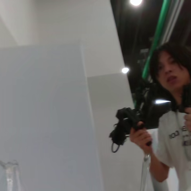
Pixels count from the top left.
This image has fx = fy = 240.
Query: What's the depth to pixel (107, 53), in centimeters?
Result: Approximately 245.0 cm.
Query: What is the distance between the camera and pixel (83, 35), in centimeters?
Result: Approximately 259.4 cm.
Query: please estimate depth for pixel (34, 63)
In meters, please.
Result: The depth is 1.022 m.
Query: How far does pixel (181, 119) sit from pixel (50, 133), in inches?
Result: Close to 23.2 in.
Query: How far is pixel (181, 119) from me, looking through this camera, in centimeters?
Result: Roughly 110.9 cm.
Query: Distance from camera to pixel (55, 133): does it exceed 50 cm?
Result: Yep.
